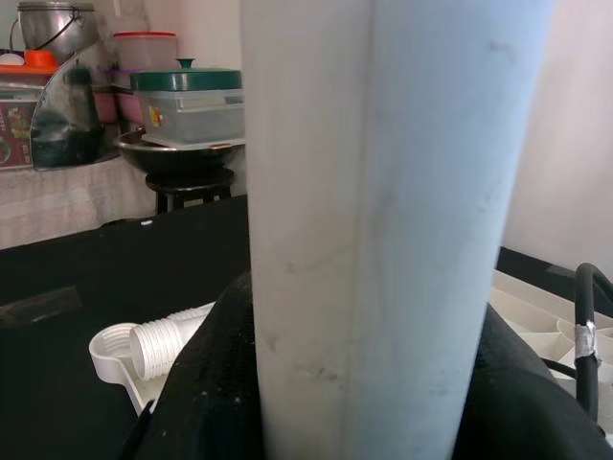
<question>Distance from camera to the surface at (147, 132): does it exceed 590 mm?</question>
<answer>Yes</answer>
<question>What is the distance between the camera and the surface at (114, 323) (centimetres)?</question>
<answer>52.0 cm, roughly.</answer>
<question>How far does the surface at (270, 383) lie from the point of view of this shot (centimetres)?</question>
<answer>That's 6.3 cm.</answer>
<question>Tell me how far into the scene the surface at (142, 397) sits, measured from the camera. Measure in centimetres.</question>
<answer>Somewhere near 37.1 cm.</answer>
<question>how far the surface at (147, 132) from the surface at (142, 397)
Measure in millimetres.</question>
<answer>The distance is about 860 mm.</answer>
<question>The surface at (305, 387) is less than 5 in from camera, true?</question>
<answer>Yes</answer>
